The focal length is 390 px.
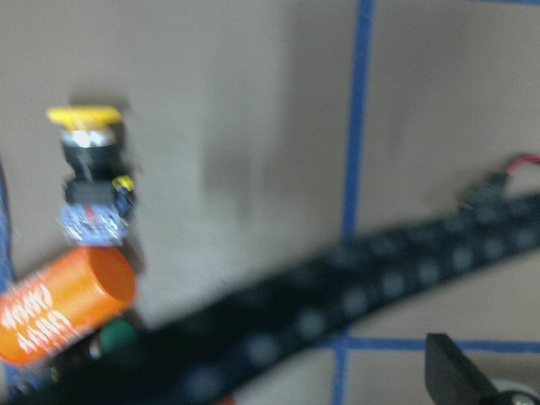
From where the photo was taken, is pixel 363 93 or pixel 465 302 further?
pixel 465 302

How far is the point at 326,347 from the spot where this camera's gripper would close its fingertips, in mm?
143

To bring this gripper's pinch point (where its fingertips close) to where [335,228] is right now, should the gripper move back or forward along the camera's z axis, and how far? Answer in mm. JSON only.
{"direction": "forward", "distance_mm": 111}

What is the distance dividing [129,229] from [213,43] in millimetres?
134

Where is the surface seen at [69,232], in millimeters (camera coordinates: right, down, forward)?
(-122, 17, 235)

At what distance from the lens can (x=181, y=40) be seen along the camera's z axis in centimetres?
24.1

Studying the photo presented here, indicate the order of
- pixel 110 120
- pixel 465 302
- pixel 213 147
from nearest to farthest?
1. pixel 110 120
2. pixel 213 147
3. pixel 465 302

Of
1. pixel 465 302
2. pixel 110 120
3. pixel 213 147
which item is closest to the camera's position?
pixel 110 120

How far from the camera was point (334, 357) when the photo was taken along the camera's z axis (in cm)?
29.4

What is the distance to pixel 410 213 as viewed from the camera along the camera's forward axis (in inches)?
10.64

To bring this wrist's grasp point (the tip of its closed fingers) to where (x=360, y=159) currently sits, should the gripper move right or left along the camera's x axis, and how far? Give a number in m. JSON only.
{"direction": "right", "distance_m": 0.046}

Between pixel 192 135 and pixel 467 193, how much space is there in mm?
188

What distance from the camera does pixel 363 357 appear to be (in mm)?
295

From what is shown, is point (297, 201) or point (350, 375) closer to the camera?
point (297, 201)

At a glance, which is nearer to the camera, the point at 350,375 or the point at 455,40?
the point at 455,40

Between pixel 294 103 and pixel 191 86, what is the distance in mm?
66

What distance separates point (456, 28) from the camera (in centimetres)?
24.5

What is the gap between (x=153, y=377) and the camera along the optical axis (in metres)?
0.125

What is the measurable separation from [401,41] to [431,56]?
0.86 inches

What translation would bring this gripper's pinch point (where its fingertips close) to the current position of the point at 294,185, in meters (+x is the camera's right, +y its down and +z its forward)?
(0.002, -0.070, 0.103)

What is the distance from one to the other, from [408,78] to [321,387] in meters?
0.231

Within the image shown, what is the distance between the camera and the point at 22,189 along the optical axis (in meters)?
0.259

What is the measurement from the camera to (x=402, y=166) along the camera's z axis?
26.3 centimetres

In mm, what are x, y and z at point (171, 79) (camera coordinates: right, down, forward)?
(-63, -78, 246)

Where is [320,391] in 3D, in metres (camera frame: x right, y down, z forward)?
(0.037, 0.144, 0.300)

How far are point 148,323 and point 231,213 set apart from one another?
0.335ft

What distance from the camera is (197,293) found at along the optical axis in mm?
278
